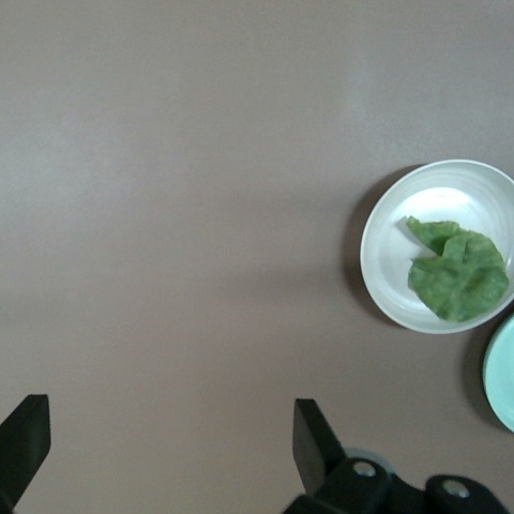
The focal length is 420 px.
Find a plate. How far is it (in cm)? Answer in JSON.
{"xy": [469, 193], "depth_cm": 47.0}
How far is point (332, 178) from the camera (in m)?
0.47
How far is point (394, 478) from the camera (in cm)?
10.5
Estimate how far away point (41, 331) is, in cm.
50.8
